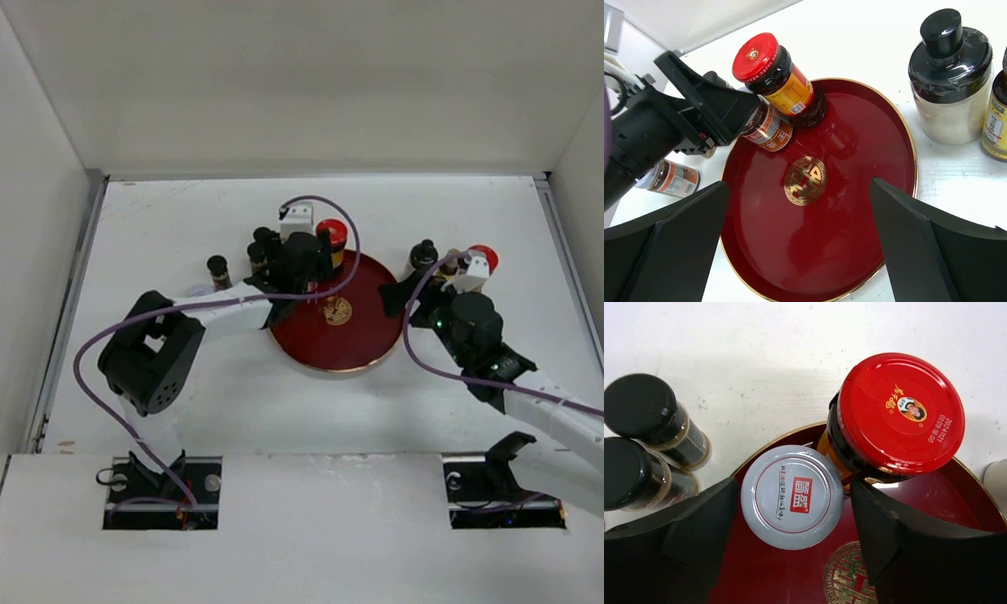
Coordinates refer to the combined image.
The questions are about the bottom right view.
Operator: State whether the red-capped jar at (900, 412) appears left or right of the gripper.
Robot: Right.
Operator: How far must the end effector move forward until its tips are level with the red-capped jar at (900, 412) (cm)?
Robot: Approximately 1.0 centimeters.
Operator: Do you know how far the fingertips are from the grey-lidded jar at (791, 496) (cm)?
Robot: Approximately 0.9 centimeters.
